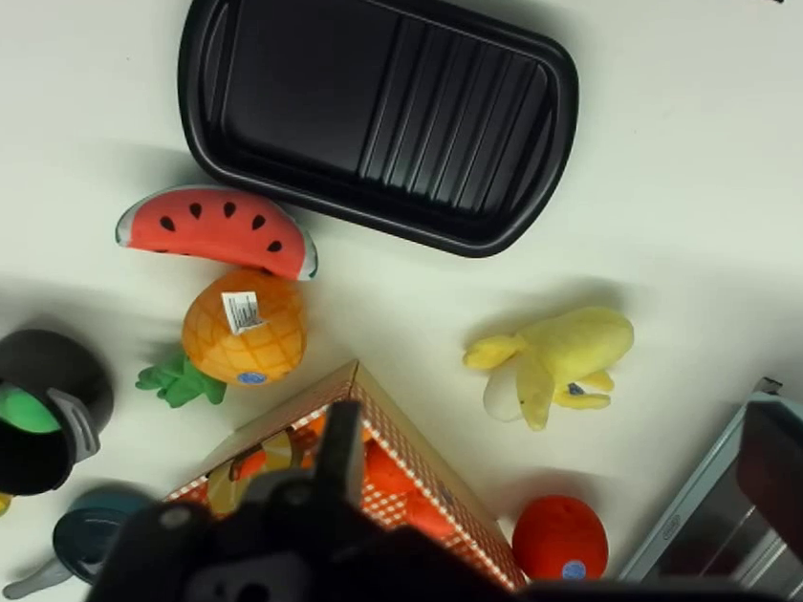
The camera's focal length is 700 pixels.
In a frame centered on the crescent-shaped red plush watermelon with image x pointing right, is the x coordinate of the half-peeled plush banana positive or negative?
a: positive b: negative
a

With the camera looking straight north, which compass direction, west or east, leads from the half-peeled plush banana toward the plump orange plush stuffed pineapple?
a: east b: west
b

If you push the plump orange plush stuffed pineapple toward the centre of the photo, on which side of it are you, right or left?
a: right b: left
b

If the photo were flipped upside down, which of the crescent-shaped red plush watermelon or the half-peeled plush banana would end up nearer the top edge?
a: the half-peeled plush banana b: the crescent-shaped red plush watermelon
a

Sweeping a ruler's edge bottom-to-top across the picture, which object does it meet first, the plump orange plush stuffed pineapple or the crescent-shaped red plush watermelon?
a: the crescent-shaped red plush watermelon b: the plump orange plush stuffed pineapple
b

